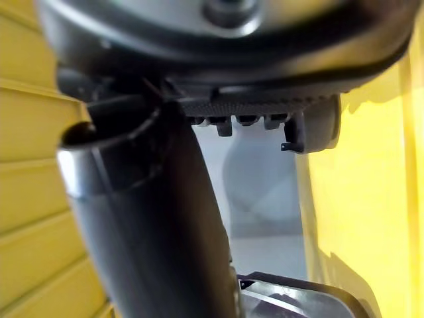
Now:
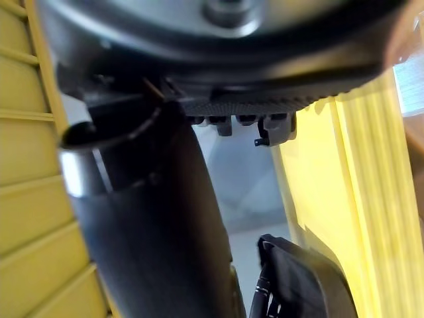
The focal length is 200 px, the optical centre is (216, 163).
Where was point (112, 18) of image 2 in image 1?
on the gripper
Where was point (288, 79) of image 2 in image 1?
on the gripper
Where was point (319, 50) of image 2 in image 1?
on the gripper
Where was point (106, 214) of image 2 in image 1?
on the gripper
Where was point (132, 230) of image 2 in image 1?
on the gripper
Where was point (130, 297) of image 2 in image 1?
on the gripper
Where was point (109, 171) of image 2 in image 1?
on the gripper
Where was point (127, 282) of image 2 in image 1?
on the gripper
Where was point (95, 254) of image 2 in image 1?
on the gripper
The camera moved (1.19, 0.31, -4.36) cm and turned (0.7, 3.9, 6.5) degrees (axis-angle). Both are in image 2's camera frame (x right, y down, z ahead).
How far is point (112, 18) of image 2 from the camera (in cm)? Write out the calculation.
In image 1: it moves with the camera, so can't triangulate
Depth ≈ 4.2 cm
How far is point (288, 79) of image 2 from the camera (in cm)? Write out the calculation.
In image 1: it moves with the camera, so can't triangulate
Depth ≈ 5.8 cm
